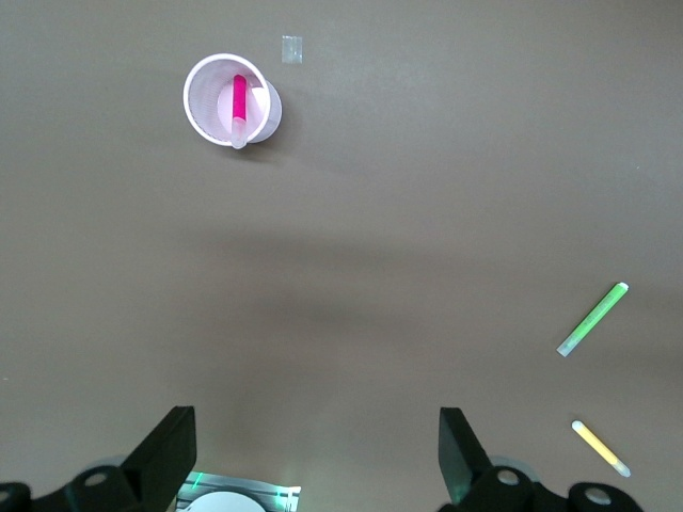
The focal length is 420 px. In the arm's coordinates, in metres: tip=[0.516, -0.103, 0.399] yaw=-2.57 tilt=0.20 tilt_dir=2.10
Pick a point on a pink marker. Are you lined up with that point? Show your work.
Pink marker: pixel (238, 138)
Where the gripper would land: (339, 219)
Error right in the image ≈ -0.101 m
Error up in the image ≈ 0.108 m
Image right, in the arm's axes = (cos(yaw), sin(yaw)) = (cos(-2.57), sin(-2.57)) = (-0.841, -0.541)
Image up, in the arm's axes = (-sin(yaw), cos(yaw)) = (0.541, -0.841)
Move = error right * image right + error up * image up = -0.101 * (-0.841, -0.541) + 0.108 * (0.541, -0.841) = (0.143, -0.036) m
Goal = tip + move = (0.516, -0.103) + (0.143, -0.036) = (0.659, -0.139) m
Length of the move = sqrt(0.143^2 + (-0.036)^2) = 0.147 m
Lined up (within 0.02 m)? 0.147 >= 0.02, so no
